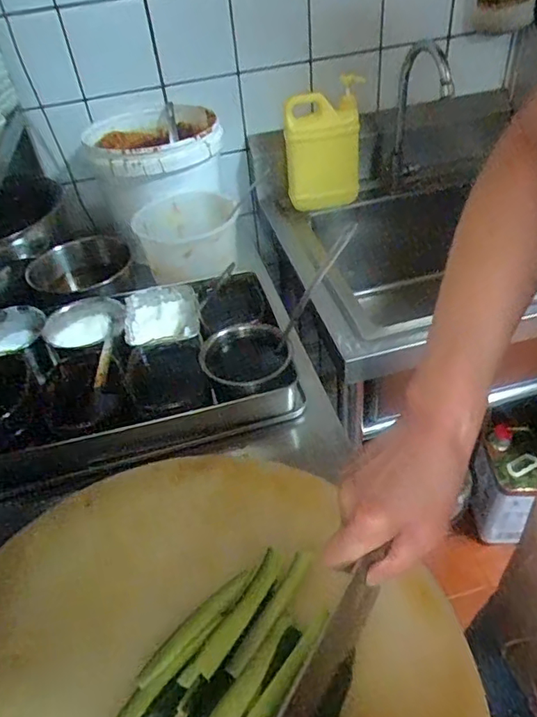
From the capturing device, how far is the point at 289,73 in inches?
40.95

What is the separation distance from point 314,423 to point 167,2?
2.948ft

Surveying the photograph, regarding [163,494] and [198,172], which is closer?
[163,494]

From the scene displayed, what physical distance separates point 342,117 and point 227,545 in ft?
2.769

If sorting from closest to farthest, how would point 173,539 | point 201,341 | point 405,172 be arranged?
point 173,539 < point 201,341 < point 405,172

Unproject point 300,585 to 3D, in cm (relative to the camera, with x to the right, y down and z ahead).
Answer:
(2.7, 19.1, 43.7)

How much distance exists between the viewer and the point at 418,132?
111.9 centimetres

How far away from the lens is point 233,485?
52.1 centimetres

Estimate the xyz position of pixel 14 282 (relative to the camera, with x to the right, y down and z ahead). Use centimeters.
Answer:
(-43.5, -12.9, 88.6)

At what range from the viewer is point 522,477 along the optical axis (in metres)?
1.157

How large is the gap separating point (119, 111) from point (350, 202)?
0.508 m

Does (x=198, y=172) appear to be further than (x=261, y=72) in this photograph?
No

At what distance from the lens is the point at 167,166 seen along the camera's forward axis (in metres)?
0.867

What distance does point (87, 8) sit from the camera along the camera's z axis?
3.374 ft

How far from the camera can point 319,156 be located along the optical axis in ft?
3.359

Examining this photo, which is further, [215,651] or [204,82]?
[204,82]

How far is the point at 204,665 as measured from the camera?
0.388m

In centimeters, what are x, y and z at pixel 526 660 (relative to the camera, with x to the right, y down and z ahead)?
(27.6, 32.3, 55.3)

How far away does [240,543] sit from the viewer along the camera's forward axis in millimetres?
482

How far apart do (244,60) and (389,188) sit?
393mm

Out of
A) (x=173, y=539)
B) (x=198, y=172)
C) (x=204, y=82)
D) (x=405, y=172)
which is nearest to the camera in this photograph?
(x=173, y=539)

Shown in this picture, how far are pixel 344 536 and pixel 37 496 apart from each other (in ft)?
1.422

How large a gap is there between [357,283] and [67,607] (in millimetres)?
944
